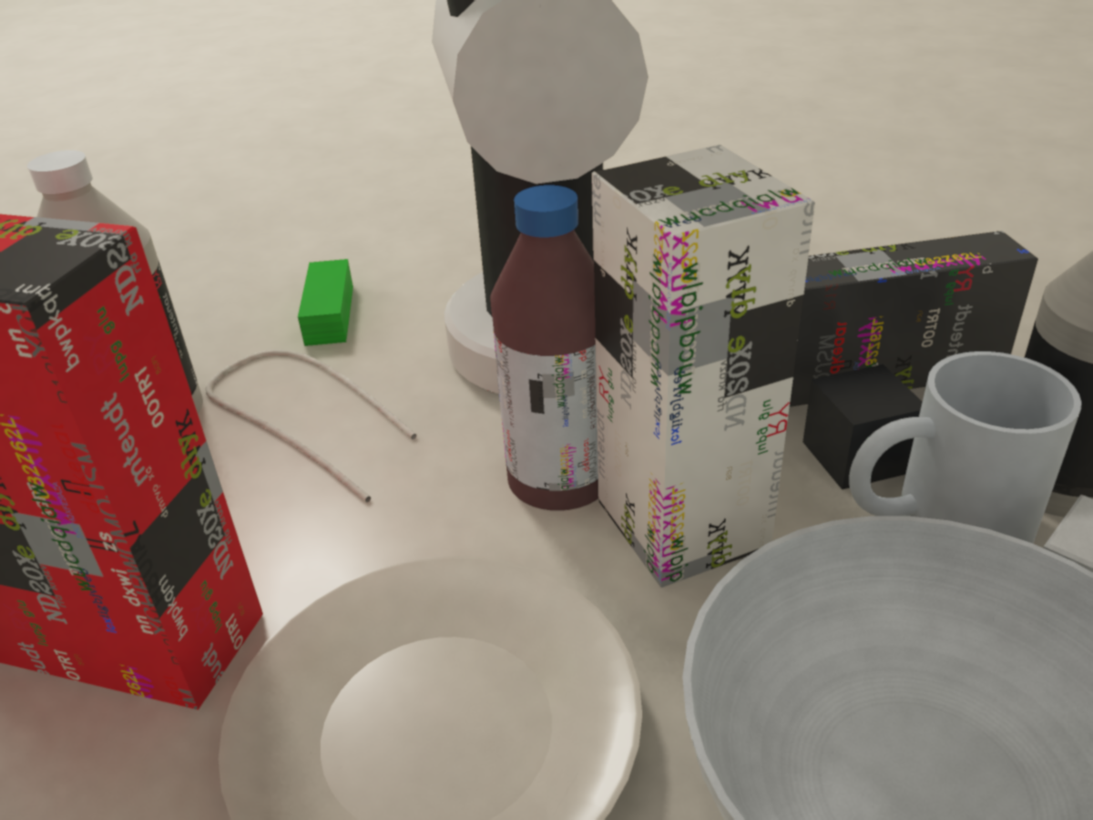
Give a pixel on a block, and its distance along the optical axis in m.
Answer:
[326,302], 0.683 m

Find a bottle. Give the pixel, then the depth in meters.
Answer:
(547,355), 0.471 meters

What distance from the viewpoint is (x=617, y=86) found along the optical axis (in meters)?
0.513

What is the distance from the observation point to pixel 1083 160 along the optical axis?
2.886 feet

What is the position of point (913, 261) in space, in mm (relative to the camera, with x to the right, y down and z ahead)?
(218, -88, 567)

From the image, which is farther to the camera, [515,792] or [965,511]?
[965,511]

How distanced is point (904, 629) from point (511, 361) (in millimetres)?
223

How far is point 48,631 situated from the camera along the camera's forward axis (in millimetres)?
431

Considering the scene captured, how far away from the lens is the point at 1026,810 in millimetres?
374

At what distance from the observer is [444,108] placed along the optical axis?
3.539 feet

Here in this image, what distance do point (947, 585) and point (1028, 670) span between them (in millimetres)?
46

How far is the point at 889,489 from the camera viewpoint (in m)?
0.532

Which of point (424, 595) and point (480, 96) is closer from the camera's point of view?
point (424, 595)

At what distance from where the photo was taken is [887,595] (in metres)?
0.434

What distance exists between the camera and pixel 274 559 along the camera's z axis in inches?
20.12

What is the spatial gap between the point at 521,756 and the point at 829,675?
0.140 meters

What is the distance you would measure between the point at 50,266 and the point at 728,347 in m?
0.262

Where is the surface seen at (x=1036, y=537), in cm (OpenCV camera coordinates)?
(25.6, 6.6, 49.8)

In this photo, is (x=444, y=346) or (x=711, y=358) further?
(x=444, y=346)
